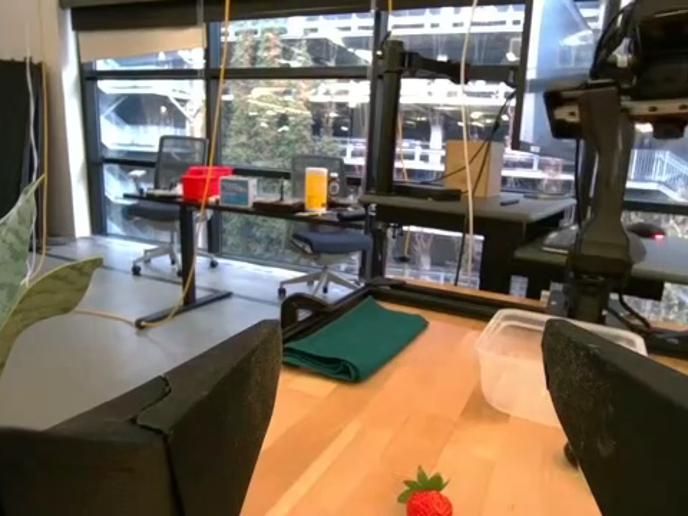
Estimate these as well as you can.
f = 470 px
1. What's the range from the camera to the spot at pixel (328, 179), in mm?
2459 mm
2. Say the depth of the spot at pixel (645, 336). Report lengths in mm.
646 mm
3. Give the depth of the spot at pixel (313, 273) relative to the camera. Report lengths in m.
3.609 m
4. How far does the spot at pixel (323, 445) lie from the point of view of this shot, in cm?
42.6 cm
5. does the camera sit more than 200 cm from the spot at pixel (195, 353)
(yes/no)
Yes
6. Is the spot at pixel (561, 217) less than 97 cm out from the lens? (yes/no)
No
